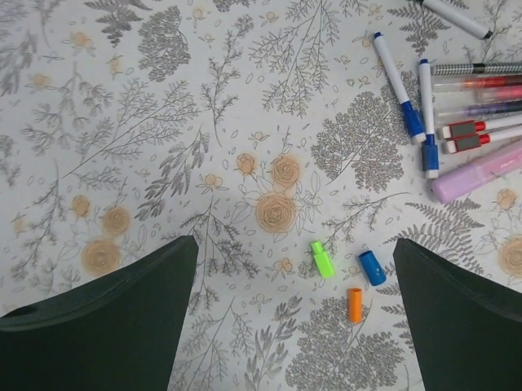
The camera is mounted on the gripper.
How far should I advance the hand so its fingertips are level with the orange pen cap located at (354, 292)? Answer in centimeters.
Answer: 6.3 cm
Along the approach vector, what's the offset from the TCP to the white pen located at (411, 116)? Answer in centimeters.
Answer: 18.5 cm
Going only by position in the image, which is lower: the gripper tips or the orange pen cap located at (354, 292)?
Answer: the orange pen cap located at (354, 292)
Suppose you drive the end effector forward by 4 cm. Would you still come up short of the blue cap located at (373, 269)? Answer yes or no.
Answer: yes
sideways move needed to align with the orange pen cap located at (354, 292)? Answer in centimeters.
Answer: right 5.2 cm
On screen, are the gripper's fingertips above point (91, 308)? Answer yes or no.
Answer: yes
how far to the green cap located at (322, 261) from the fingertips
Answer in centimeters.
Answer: 18.5 cm
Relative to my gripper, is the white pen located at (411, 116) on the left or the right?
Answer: right
